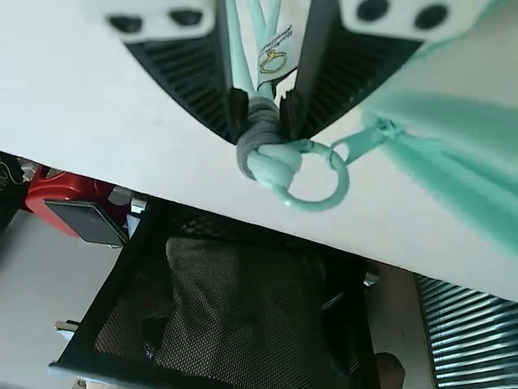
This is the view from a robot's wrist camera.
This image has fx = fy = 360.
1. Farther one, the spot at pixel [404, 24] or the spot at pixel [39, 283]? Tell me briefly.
My answer is the spot at pixel [39, 283].
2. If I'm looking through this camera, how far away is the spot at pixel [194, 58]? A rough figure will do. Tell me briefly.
Estimated at 4 inches.
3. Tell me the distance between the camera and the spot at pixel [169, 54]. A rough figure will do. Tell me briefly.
4 inches from the camera.
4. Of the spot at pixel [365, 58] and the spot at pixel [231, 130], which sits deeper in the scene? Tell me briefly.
The spot at pixel [231, 130] is deeper.
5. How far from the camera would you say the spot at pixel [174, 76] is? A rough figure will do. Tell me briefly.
It's 4 inches away.
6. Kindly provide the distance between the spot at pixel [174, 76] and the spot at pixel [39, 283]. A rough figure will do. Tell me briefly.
Close to 90 inches.
